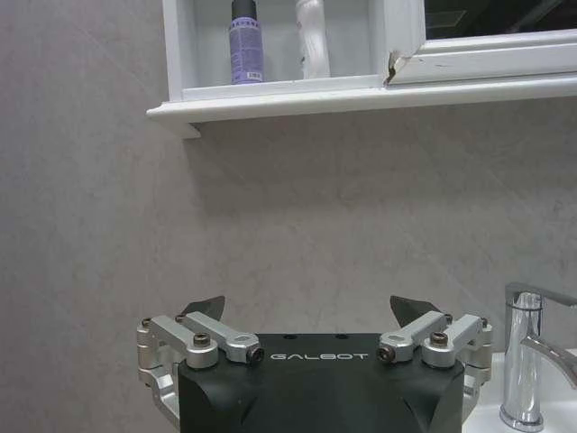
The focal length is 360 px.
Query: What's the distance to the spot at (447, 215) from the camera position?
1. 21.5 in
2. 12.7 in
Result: 1. 21.5 in
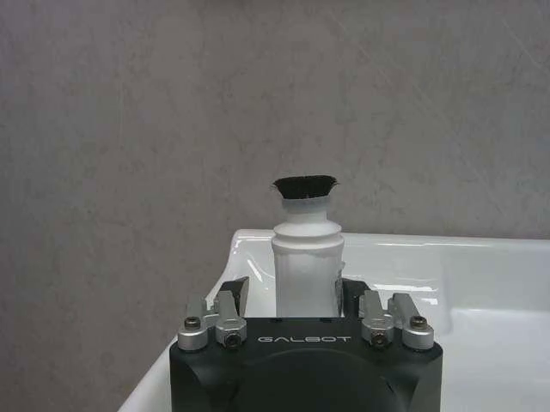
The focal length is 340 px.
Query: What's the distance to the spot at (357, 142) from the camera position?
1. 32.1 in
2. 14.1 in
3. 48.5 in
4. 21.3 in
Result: 2. 14.1 in
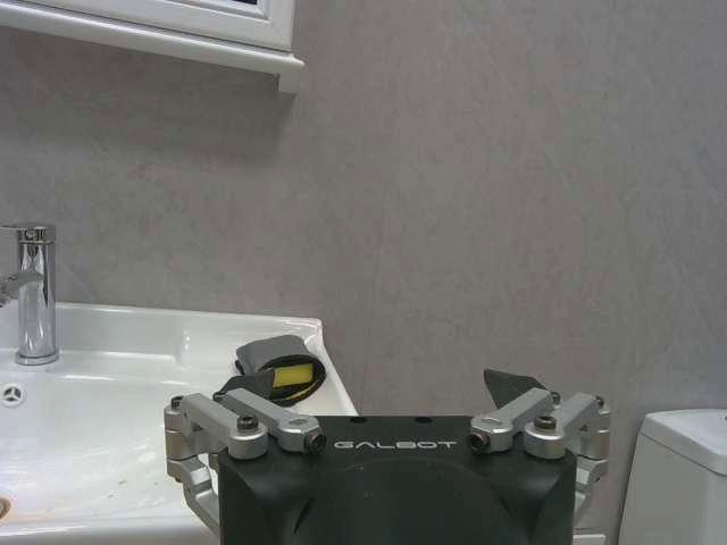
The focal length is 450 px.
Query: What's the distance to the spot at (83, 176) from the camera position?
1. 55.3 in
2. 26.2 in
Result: 2. 26.2 in
